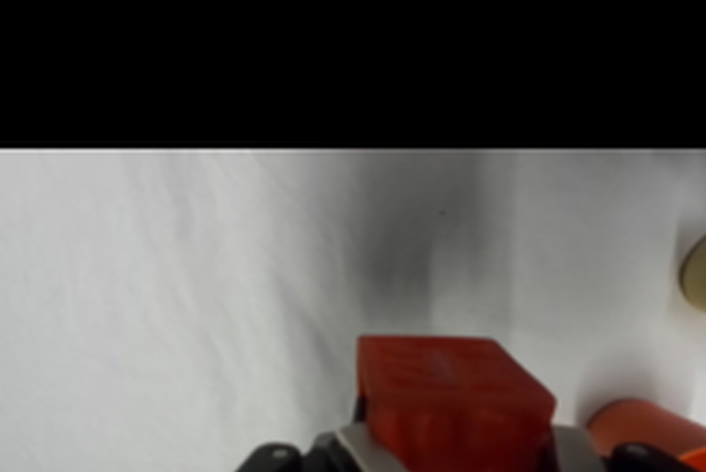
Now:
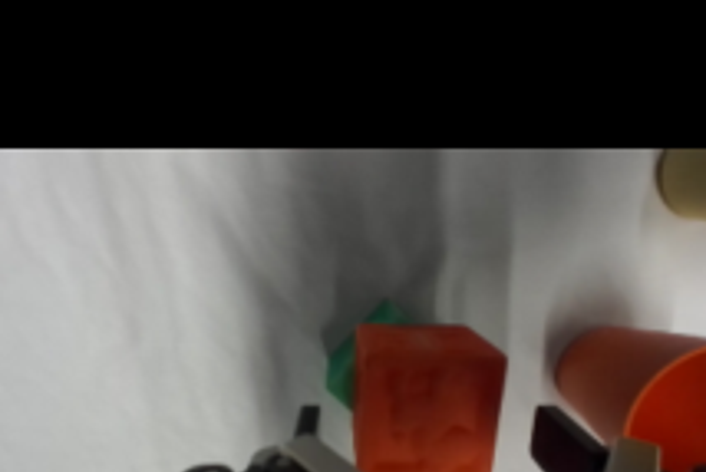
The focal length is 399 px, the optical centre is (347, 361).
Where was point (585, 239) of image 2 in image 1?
[614, 328]
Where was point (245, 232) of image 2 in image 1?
[327, 324]
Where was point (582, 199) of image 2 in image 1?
[611, 297]
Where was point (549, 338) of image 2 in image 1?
[579, 406]
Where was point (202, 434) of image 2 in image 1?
out of view
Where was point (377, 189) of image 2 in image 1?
[435, 291]
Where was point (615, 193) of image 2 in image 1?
[641, 291]
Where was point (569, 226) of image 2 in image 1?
[599, 318]
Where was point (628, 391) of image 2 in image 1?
out of view
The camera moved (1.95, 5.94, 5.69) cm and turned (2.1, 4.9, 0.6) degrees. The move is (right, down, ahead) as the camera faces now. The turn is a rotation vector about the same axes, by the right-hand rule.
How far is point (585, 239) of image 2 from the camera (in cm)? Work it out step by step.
Same point in image 1: (614, 328)
Lens distortion: small
Without the rotation = (614, 328) rotated by (-2.1, -4.9, -0.6) degrees = (566, 342)
Shift in y = 342 - 239 = 103 px
Pixels from centre = 342 - 361 = -19 px
Depth = (focal length * move down - pixels from centre * move ahead) / shift = (399 * 5.94 - (-19) * 5.69) / 103 = (2370.06 - (-108.11)) / 103 = 2478.17 / 103 = 24.1 cm
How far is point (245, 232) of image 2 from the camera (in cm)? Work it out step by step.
Same point in image 1: (327, 324)
Lens distortion: small
Without the rotation = (327, 324) rotated by (-2.1, -4.9, -0.6) degrees = (292, 339)
Shift in y = 339 - 232 = 107 px
Pixels from centre = 339 - 361 = -22 px
Depth = (focal length * move down - pixels from centre * move ahead) / shift = (399 * 5.94 - (-22) * 5.69) / 107 = (2370.06 - (-125.18)) / 107 = 2495.24 / 107 = 23.3 cm
